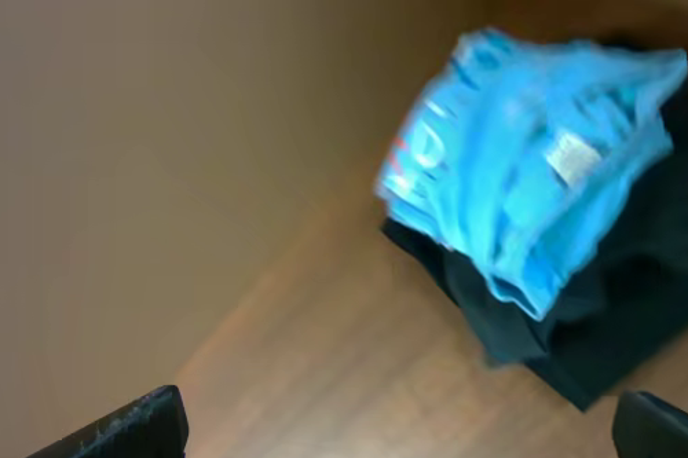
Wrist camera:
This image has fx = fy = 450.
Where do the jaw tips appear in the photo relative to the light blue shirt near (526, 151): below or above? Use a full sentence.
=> The jaw tips appear below the light blue shirt near (526, 151) in the photo.
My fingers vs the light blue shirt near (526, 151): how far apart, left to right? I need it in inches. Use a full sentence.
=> The lateral shift required before the jaws line up with the light blue shirt near (526, 151) is 3.3 in right.
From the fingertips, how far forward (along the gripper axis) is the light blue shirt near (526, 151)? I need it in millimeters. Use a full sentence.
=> Along the tool axis, the light blue shirt near (526, 151) sits beyond the tool tip by 254 mm.
